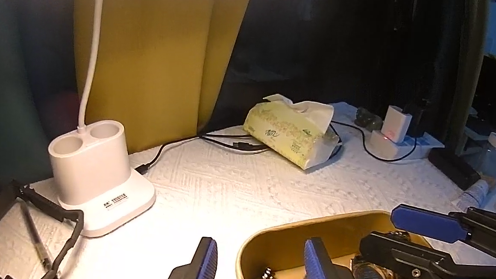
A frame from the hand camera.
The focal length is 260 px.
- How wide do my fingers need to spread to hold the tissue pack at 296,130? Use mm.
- 88 millimetres.
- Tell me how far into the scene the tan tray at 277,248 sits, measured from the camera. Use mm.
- 198 millimetres.
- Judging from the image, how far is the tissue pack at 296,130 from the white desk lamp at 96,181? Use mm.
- 251 millimetres.
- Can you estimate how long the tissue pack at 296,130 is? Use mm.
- 124 millimetres.
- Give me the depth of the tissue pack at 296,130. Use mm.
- 345 millimetres.
